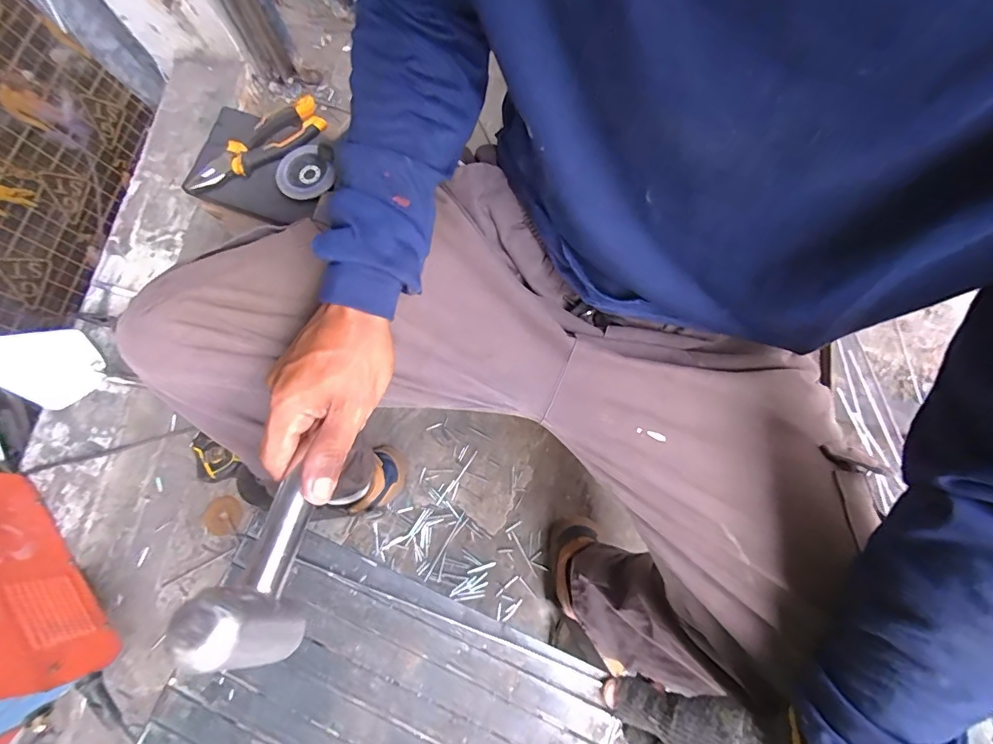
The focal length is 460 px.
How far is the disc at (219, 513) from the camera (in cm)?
79.6
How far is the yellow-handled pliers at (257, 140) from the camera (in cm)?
60.8
